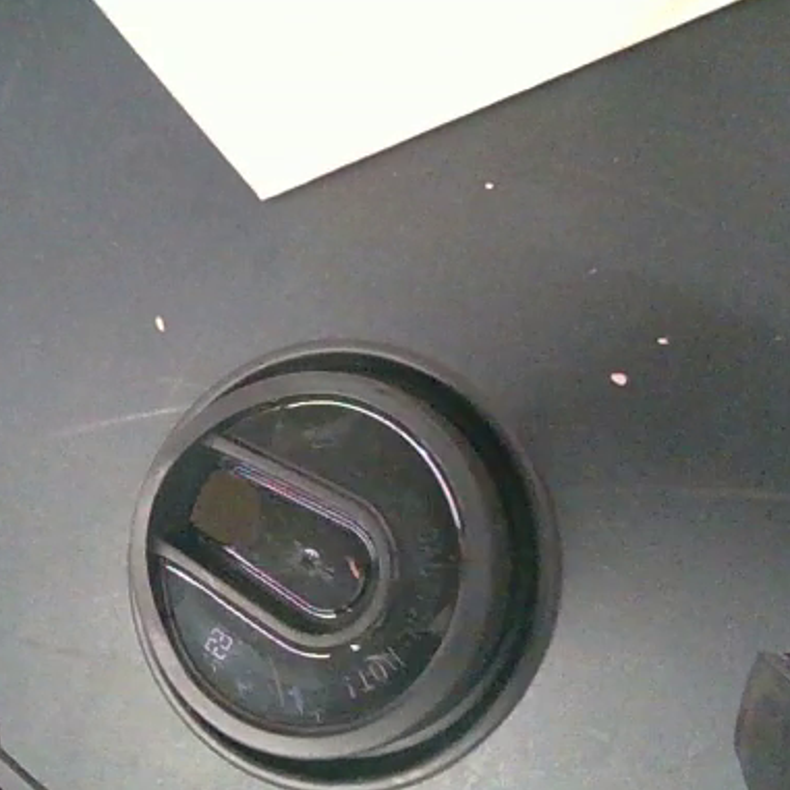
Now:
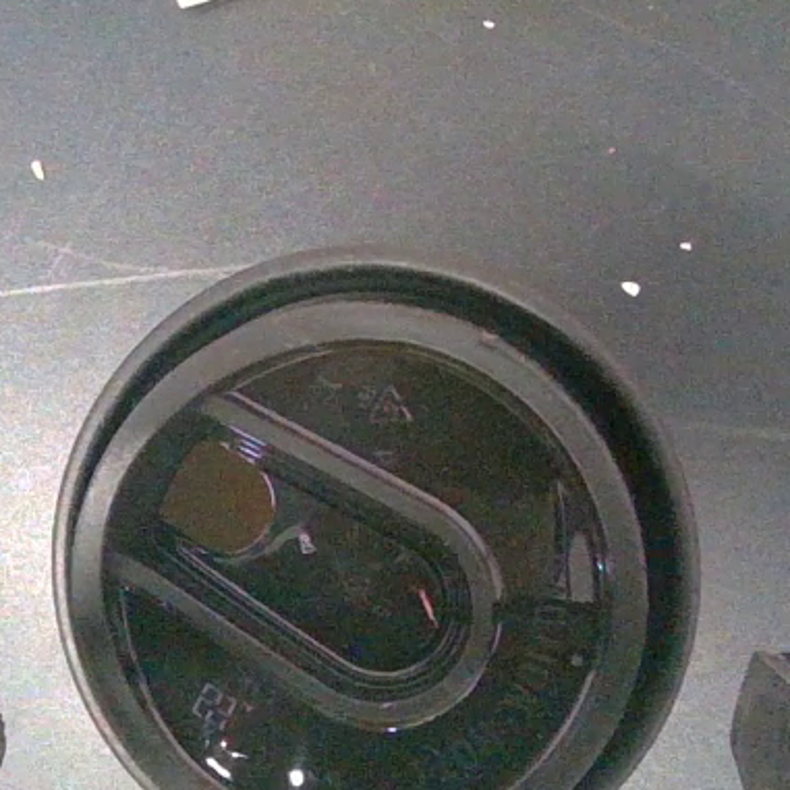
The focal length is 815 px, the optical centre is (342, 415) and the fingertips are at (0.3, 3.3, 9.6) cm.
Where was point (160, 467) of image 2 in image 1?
[188, 486]
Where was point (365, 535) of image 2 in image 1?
[315, 524]
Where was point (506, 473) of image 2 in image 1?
[399, 475]
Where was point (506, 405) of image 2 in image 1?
[395, 428]
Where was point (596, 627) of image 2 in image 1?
[458, 575]
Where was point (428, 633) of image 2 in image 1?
[355, 587]
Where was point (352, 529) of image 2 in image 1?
[307, 520]
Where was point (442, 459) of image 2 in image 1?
[359, 469]
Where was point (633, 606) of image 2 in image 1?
[481, 558]
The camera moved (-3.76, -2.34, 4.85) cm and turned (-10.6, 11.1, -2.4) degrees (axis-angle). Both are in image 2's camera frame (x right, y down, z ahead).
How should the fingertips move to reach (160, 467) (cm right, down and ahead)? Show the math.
Same point in image 1: (188, 486)
Lens distortion: small
With the camera's turn undone = (188, 486) rotated by (10.6, -11.1, 2.4) degrees = (15, 324)
Parallax in x = 15 − 160 = -145 px
Pixels from centre = 15 − 342 = -327 px
Depth = (focal length × move right − pixels from centre × move ahead) / parallax = (815 × (-3.76) − (-327) × 4.85) / (-145) = (-3064.4 − (-1585.95)) / (-145) = -1478.45 / (-145) = 10.2 cm
Right of the camera = (x − centre x) × depth / focal length = (160 − 342) × 10.2 / 815 = -2.3 cm
Down from the camera = (y − centre y) × depth / focal length = (467 − 415) × 10.2 / 815 = 0.7 cm
Offset = (right, down, depth) − fingertips = (-2.3, 0.7, 10.2) − (0.3, 3.3, 9.6) = (-2.6, -2.6, 0.6) cm
Between the fingers? no
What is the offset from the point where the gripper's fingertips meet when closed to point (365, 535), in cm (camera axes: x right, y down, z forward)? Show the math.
Same point in image 1: (315, 524)
Lens distortion: small
With the camera's turn undone = (315, 524) rotated by (10.6, -11.1, 2.4) degrees = (153, 368)
Parallax in x = 153 − 365 = -212 px
Pixels from centre = 153 − 342 = -189 px
Depth = (focal length × move right − pixels from centre × move ahead) / parallax = (815 × (-3.76) − (-189) × 4.85) / (-212) = (-3064.4 − (-916.65)) / (-212) = -2147.75 / (-212) = 10.1 cm
Right of the camera = (x − centre x) × depth / focal length = (365 − 342) × 10.1 / 815 = 0.3 cm
Down from the camera = (y − centre y) × depth / focal length = (535 − 415) × 10.1 / 815 = 1.5 cm
Offset = (right, down, depth) − fingertips = (0.3, 1.5, 10.1) − (0.3, 3.3, 9.6) = (0.0, -1.8, 0.5) cm
Between the fingers? maybe
